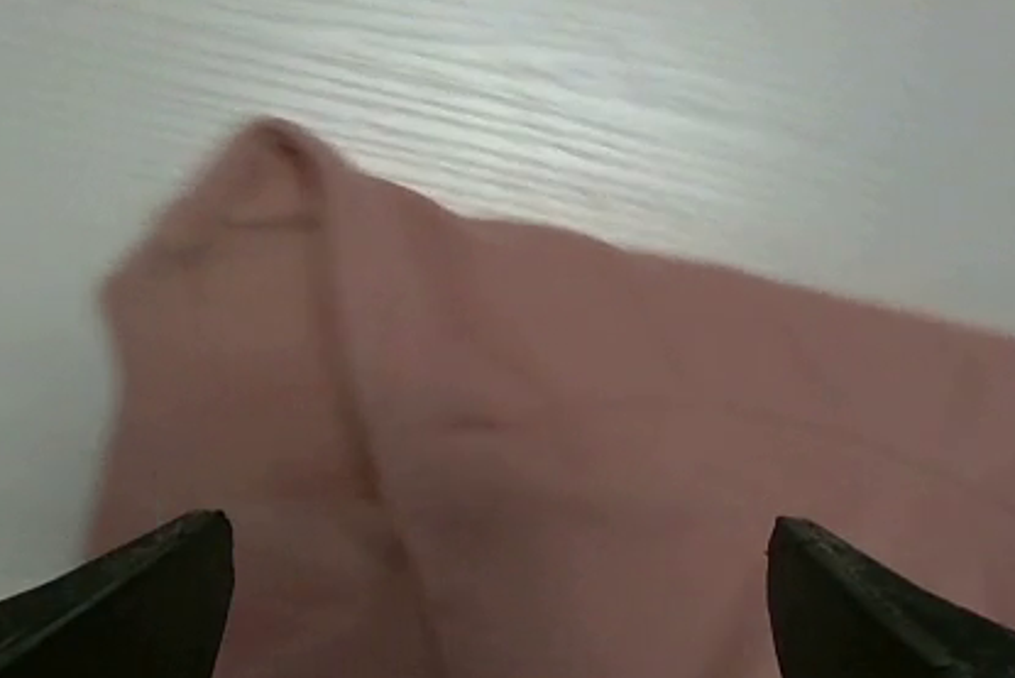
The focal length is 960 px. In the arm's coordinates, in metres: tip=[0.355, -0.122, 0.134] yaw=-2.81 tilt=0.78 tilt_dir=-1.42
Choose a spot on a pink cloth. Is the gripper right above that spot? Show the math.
Pink cloth: at (502, 451)
Spot straight below the gripper: (442, 438)
Error right in the picture ≈ 0.016 m
Error up in the picture ≈ -0.005 m
Picture right, in the arm's axes = (cos(yaw), sin(yaw)) = (cos(-2.81), sin(-2.81)) = (-0.946, -0.326)
Picture up, in the arm's axes = (-sin(yaw), cos(yaw)) = (0.326, -0.946)
Move = error right × picture right + error up × picture up = 0.016 × (-0.946, -0.326) + (-0.005) × (0.326, -0.946) = (-0.017, 0.000) m
Goal = tip + move = (0.355, -0.122) + (-0.017, 0.000) = (0.338, -0.122) m
Distance to move = √((-0.017)² + 0.000²) = 0.017 m
Lined up (within 0.02 m)? 0.017 < 0.02, so yes
